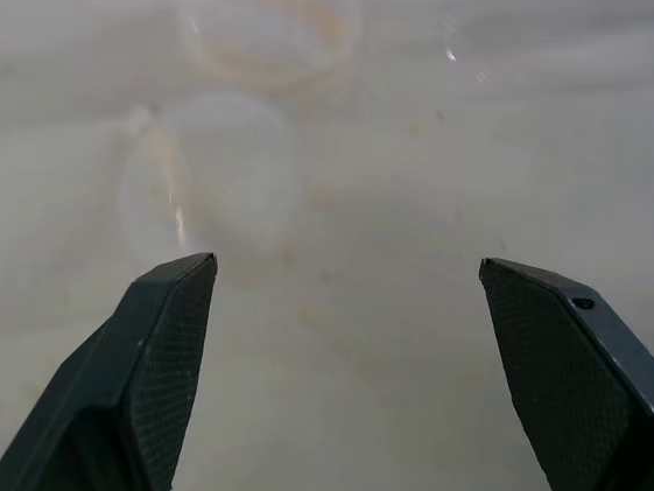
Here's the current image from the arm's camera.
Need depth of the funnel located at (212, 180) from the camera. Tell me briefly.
It's roughly 17.7 cm from the lens.

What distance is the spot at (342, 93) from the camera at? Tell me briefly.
The camera is 21.2 cm from the spot at (342, 93).

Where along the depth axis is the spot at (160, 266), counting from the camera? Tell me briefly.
Roughly 9.0 cm from the viewpoint.

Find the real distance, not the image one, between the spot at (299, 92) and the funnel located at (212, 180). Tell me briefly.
It comes to 6.4 cm.

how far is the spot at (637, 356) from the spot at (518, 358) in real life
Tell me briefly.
Just about 2.5 cm.

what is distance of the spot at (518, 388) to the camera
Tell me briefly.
Approximately 8.6 cm.

